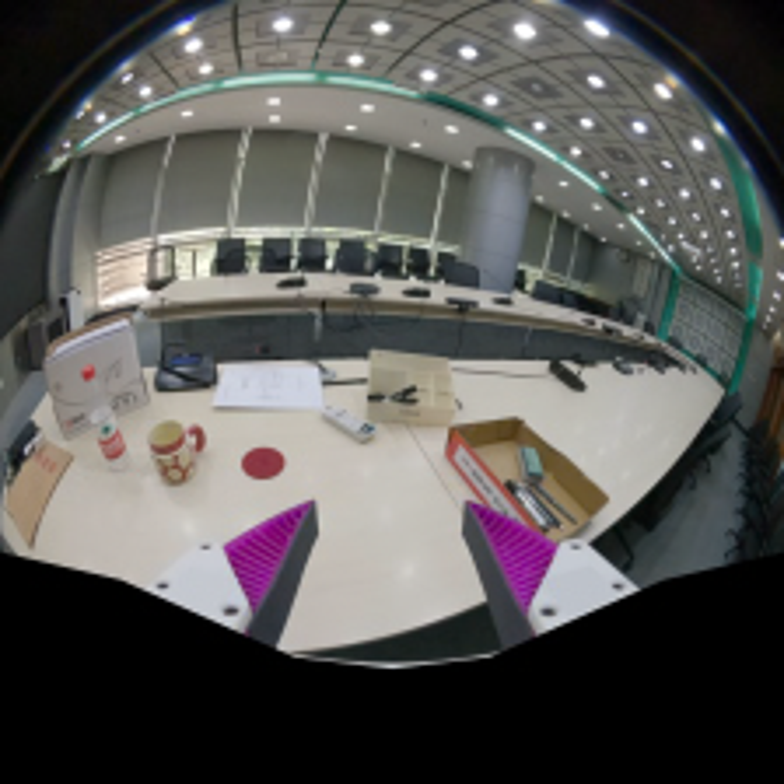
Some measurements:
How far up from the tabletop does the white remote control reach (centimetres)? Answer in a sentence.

I'd say 2.5cm.

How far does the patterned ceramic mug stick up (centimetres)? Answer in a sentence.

Its top is 9.1cm up.

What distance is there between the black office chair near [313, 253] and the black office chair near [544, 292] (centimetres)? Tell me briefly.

Close to 364.6cm.

